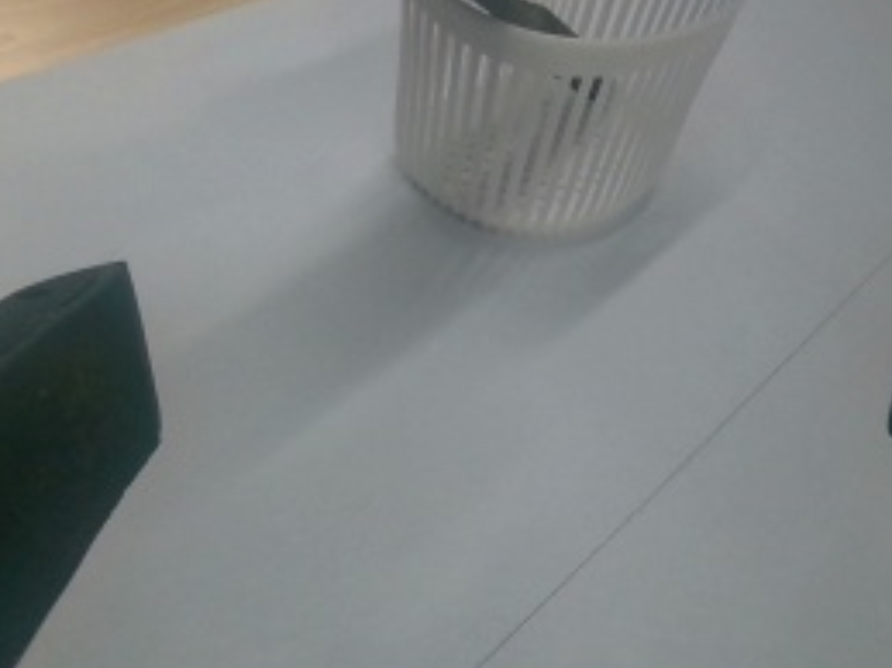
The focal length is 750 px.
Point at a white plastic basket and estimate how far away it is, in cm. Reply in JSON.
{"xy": [538, 111], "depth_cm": 24.7}
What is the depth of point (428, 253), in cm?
29.3
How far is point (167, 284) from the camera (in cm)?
26.4
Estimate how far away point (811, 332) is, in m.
0.302
